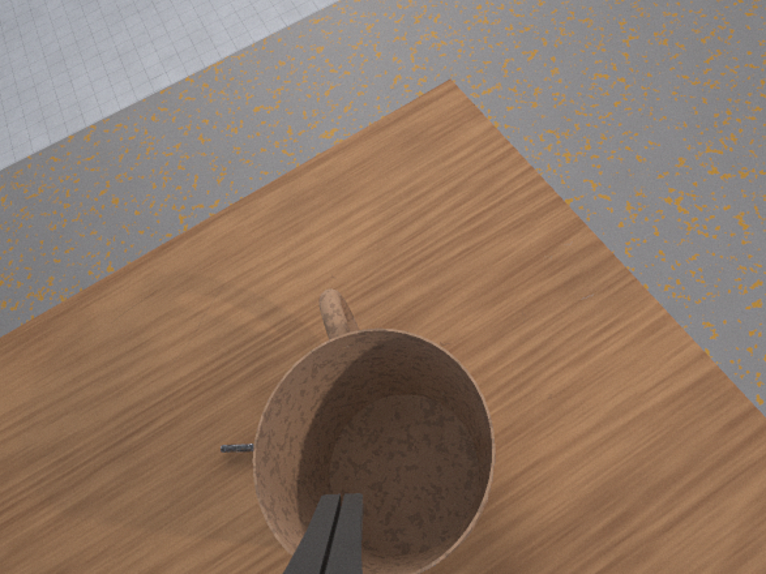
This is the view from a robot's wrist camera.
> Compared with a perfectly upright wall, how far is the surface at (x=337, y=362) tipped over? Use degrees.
3
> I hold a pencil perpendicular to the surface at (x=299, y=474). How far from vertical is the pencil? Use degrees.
83
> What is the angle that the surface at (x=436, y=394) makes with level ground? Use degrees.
78
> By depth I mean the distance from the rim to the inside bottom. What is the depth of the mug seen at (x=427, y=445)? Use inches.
2.9
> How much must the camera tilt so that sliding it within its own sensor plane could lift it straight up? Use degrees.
63
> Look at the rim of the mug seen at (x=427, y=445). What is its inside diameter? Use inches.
3.5
